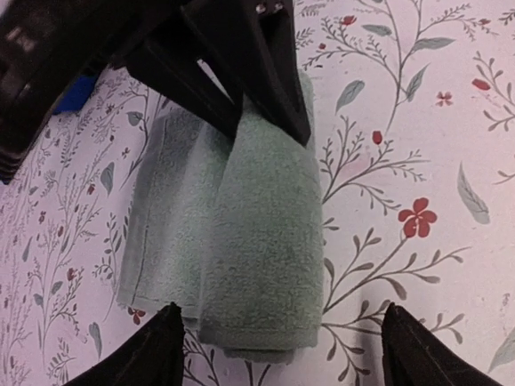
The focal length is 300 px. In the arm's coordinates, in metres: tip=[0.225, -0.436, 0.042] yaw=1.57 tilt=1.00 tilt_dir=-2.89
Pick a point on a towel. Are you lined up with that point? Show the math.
Towel: at (224, 241)
Going straight down, the gripper lands at: (283, 323)
Error right in the image ~ -0.017 m
Error up in the image ~ 0.028 m
Image right, in the arm's axes = (cos(yaw), sin(yaw)) = (cos(1.57), sin(1.57)) = (0.001, 1.000)
Image up, in the arm's axes = (-sin(yaw), cos(yaw)) = (-1.000, 0.001)
Move = error right * image right + error up * image up = -0.017 * (0.001, 1.000) + 0.028 * (-1.000, 0.001) = (-0.028, -0.017) m
New position = tip + move = (0.225, -0.436) + (-0.028, -0.017) = (0.197, -0.453) m
Distance to move = sqrt((-0.028)**2 + (-0.017)**2) = 0.033 m
Lined up (within 0.02 m)? 0.033 >= 0.02, so no
